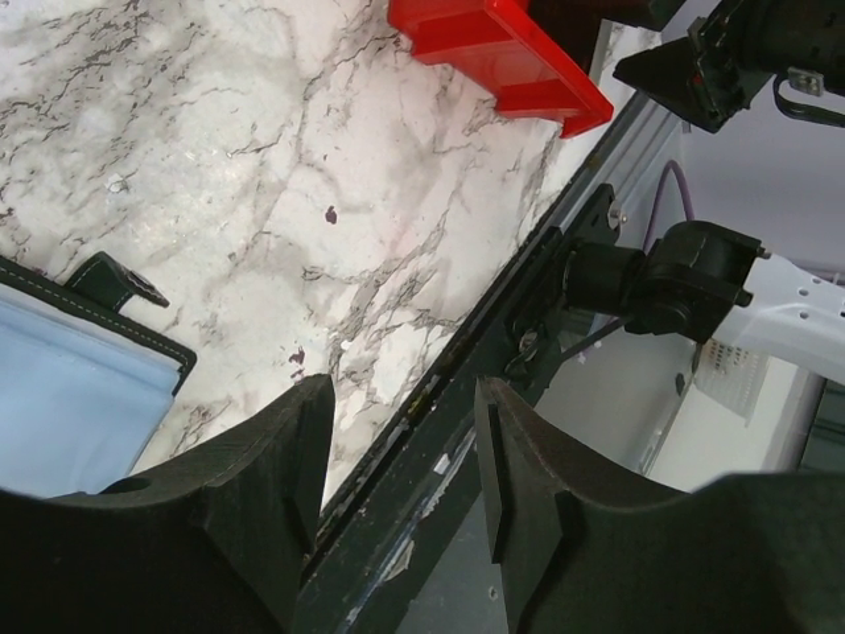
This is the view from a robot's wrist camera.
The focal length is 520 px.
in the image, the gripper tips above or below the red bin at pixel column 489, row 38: Below.
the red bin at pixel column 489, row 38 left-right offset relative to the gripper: Right: 3.7 cm.
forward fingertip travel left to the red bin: 18.5 cm.
